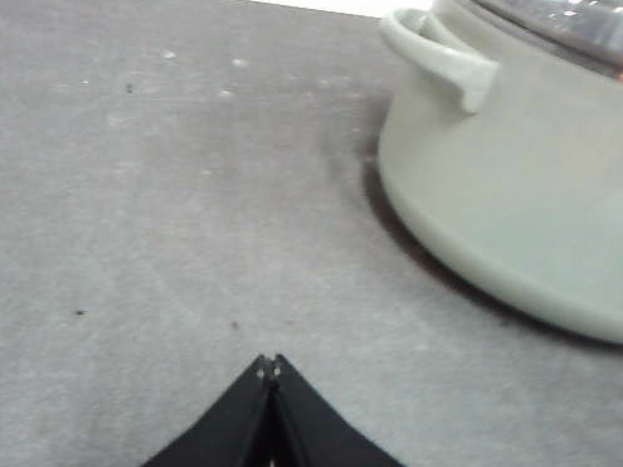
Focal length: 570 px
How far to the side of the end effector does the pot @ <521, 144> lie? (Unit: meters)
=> Right by 0.110 m.
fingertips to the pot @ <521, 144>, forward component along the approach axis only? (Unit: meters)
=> Approximately 0.139 m.
